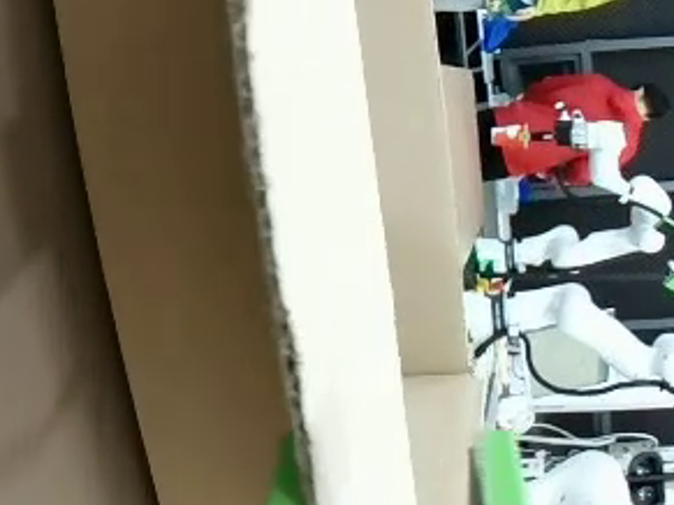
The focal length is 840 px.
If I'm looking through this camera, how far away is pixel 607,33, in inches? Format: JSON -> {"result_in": 185.2}
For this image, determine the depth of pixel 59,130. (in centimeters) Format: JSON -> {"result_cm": 26.6}
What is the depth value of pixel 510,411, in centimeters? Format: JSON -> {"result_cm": 329.3}
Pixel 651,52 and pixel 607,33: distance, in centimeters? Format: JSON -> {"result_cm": 28.6}
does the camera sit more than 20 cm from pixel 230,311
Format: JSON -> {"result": true}
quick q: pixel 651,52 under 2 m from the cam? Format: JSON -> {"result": false}
